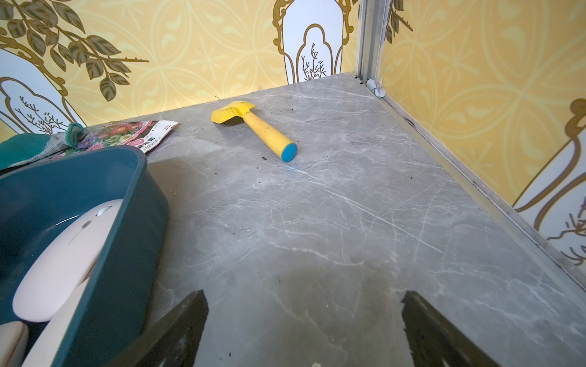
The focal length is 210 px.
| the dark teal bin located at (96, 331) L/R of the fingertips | Left. |
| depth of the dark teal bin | 113 millimeters. |
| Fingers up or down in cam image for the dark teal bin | Down. |
